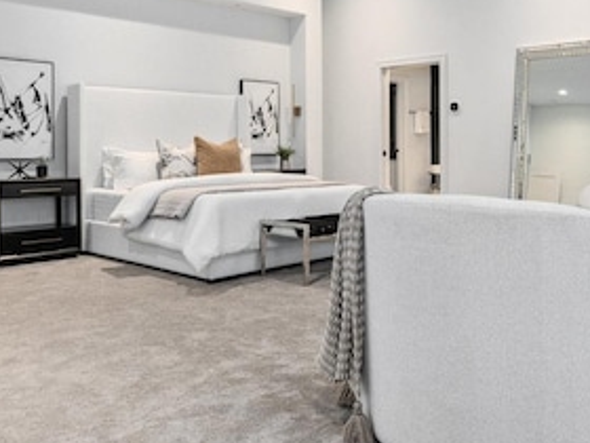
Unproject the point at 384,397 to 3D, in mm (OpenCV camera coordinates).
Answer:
(273, 527, 2112)

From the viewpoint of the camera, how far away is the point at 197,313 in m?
3.85

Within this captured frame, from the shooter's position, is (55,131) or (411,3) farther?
(411,3)

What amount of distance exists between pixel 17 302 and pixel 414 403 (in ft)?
9.58

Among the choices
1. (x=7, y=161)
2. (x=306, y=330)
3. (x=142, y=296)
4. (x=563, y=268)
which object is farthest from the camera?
(x=7, y=161)

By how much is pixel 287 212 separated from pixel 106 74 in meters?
2.57

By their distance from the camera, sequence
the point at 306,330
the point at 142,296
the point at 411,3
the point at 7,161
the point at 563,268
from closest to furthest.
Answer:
the point at 563,268 < the point at 306,330 < the point at 142,296 < the point at 7,161 < the point at 411,3

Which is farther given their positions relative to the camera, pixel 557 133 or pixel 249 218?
pixel 557 133

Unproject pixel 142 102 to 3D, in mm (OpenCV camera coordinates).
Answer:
(-1481, -1165, 6398)

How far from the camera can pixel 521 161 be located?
6.38m

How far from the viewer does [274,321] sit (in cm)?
367

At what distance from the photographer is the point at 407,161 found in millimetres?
9998

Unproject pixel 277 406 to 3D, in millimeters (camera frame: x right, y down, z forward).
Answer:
(-66, 664, 2542)

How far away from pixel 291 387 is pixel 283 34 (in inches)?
233

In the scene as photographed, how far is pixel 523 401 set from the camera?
181 cm

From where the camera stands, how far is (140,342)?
130 inches

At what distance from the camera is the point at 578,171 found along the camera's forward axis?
241 inches

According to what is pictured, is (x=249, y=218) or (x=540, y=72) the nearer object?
(x=249, y=218)

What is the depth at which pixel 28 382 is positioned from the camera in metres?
2.78

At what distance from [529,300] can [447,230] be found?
27cm

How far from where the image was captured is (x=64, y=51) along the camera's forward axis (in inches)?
237

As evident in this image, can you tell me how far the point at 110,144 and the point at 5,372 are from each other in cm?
357

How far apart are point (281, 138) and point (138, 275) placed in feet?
11.1
